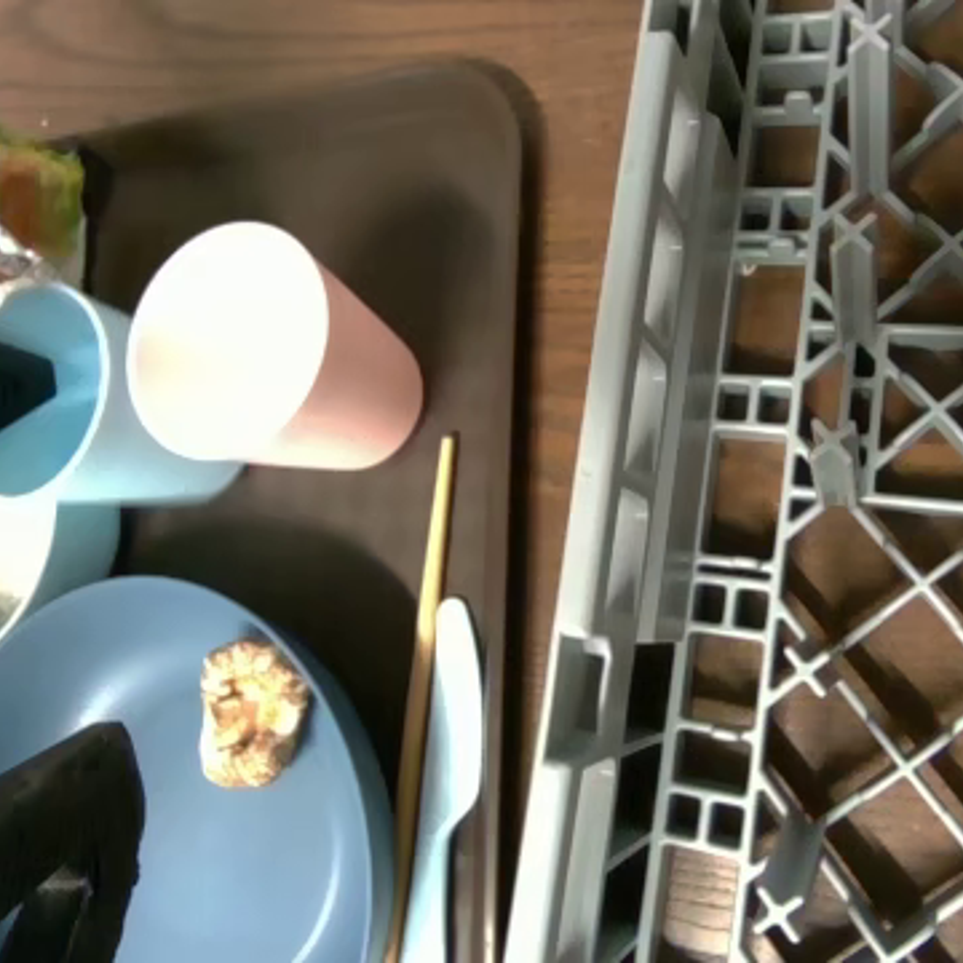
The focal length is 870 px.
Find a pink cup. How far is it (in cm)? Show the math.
Position in the image: (303, 383)
Edge pixels: (183, 453), (346, 290)
Apparent span = √((346 − 183)² + (453 − 290)²) = 231 px
Physical span ≈ 7.2 cm
Distance from the camera = focal length × physical span ÷ apparent span = 870 × 7.2 ÷ 231 = 27.1 cm
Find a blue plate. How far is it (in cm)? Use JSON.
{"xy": [266, 860], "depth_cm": 32.8}
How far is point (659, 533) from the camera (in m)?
0.249
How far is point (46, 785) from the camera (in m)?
0.077
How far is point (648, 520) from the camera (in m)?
0.244
